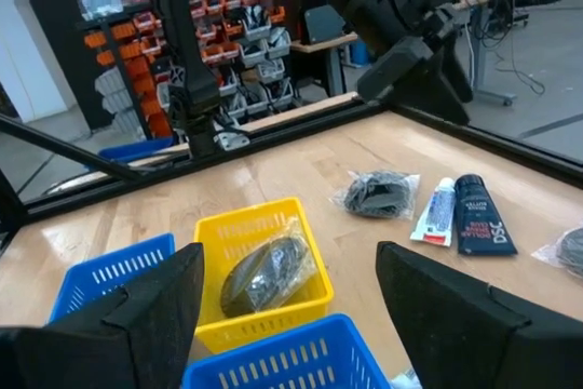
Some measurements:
Can you tell how far the tube located at (485, 239) is from the camera (mm)?
=> 324
remaining end effector advance to the yellow tray located at (230, 232) (mm)?
=> 249
Is the tube located at (485, 239) left or right of the gripper, and by how much (mm)? Use signs: + is right.
=> 204
left or right of the jaws: the yellow tray located at (230, 232)
=> left
